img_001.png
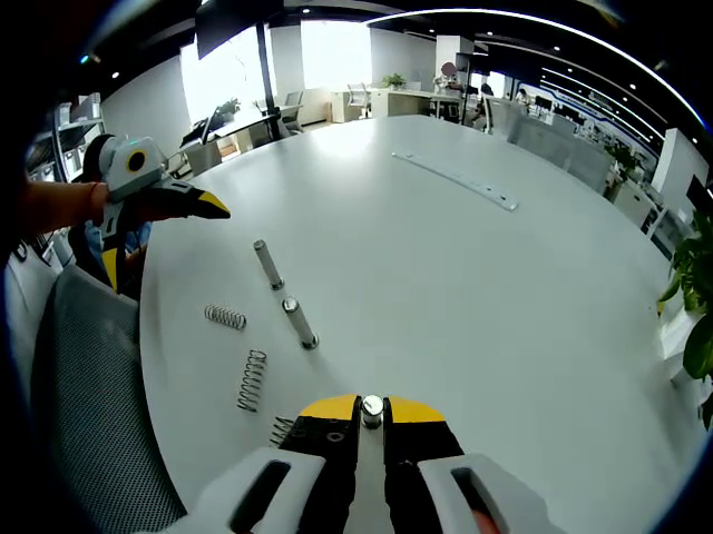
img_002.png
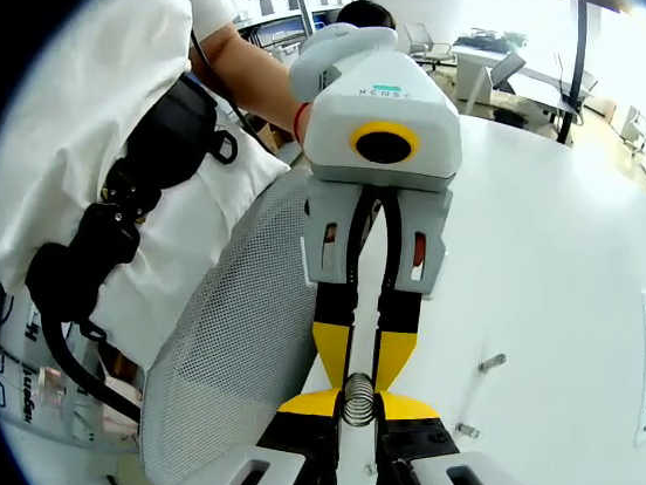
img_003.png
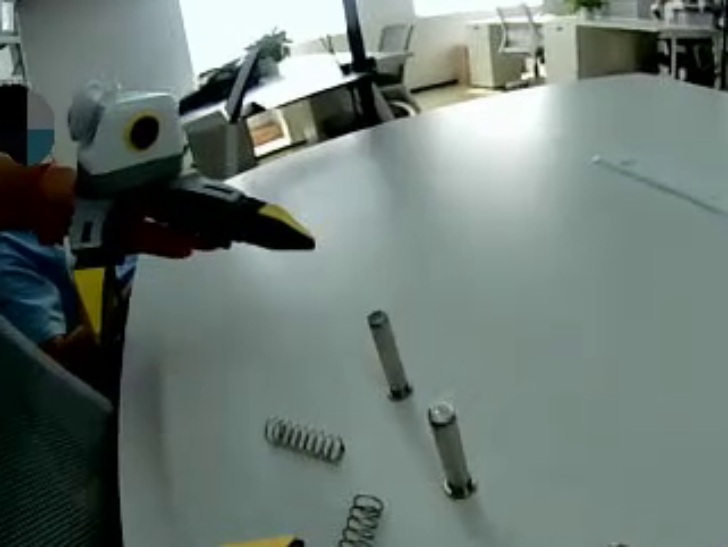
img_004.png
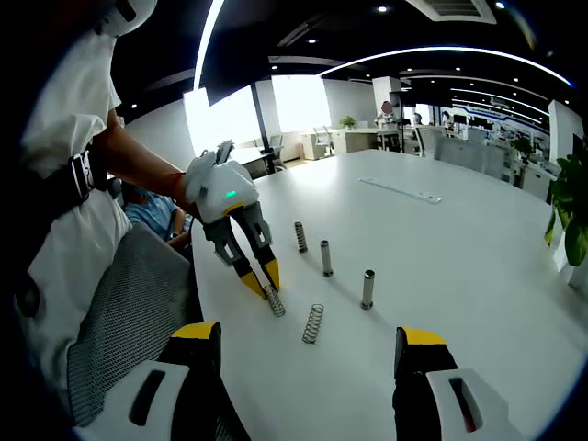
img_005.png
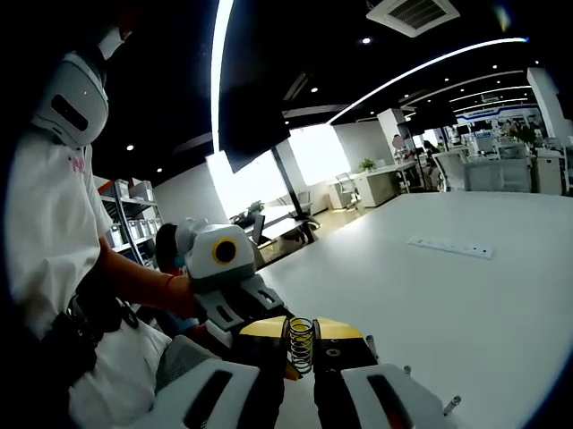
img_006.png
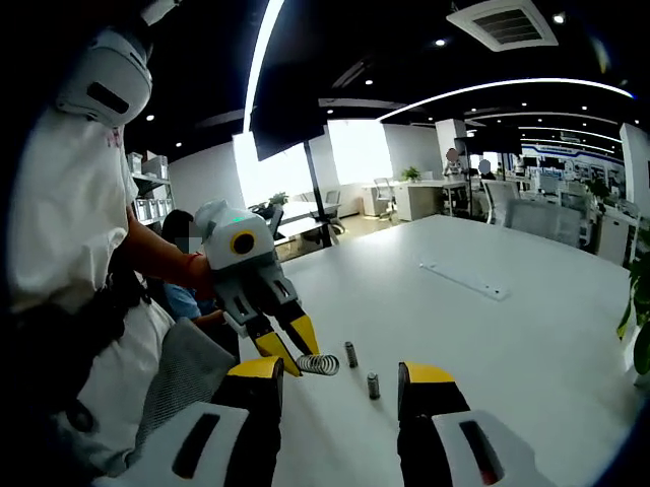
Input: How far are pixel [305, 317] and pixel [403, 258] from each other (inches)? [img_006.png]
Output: 23.2
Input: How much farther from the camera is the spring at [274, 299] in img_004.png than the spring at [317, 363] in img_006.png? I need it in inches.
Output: 4.0
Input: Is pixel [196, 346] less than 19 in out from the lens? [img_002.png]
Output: Yes
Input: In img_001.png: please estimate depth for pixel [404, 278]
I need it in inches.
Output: 9.5
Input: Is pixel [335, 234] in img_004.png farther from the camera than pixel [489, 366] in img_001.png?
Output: Yes
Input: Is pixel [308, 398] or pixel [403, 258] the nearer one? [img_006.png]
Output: pixel [308, 398]
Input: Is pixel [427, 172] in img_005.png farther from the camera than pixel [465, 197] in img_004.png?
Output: Yes
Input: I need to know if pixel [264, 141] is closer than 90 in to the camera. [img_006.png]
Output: Yes
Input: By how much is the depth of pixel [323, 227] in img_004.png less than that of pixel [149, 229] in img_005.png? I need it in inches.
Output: 66.3
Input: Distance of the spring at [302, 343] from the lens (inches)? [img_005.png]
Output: 3.9
